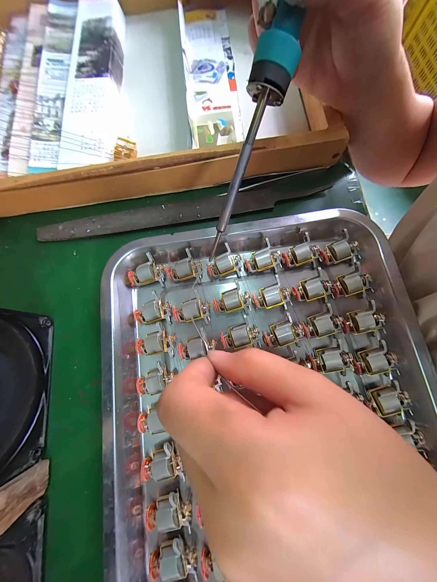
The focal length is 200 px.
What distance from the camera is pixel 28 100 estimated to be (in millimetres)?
223

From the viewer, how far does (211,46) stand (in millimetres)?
265

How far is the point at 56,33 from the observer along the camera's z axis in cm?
25.0

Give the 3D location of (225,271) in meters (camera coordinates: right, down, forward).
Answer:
(0.007, -0.018, 0.191)

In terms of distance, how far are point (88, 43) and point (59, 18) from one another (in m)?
0.065

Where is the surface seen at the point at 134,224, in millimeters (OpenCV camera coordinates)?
(-87, -69, 211)

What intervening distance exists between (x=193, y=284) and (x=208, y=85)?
24.9 cm

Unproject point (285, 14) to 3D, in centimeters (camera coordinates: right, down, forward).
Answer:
(3.7, -15.5, 11.5)

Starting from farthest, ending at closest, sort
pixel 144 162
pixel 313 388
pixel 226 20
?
pixel 226 20
pixel 144 162
pixel 313 388

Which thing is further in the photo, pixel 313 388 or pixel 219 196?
pixel 219 196

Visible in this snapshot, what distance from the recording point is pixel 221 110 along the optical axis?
23.8cm

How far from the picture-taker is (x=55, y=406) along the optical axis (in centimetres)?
17.9

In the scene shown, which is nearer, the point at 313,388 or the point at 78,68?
the point at 313,388

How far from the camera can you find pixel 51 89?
226 mm

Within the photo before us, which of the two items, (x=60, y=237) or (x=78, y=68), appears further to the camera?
(x=78, y=68)

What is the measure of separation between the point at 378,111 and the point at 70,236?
1.029 feet

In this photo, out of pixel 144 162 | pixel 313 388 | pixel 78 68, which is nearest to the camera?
pixel 313 388

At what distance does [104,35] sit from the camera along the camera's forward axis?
25.1 cm

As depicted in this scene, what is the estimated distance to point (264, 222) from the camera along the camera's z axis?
19.3 centimetres

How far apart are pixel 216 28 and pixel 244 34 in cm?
4.3

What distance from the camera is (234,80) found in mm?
250

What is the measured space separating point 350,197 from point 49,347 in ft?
1.097

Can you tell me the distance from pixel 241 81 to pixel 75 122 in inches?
7.84
